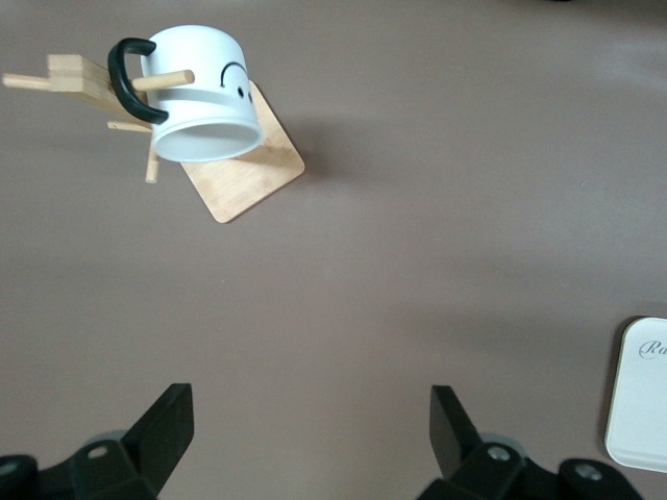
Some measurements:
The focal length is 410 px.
Query: If this photo were printed as a transparency, would the handle near (128, 46) appear on the right or left when viewed face-down?
(1) left (2) right
Result: 2
Query: To move the cup near (202, 119) farther from the frame's centre, would a right or left pan of the camera help?
(1) right (2) left
Result: 1
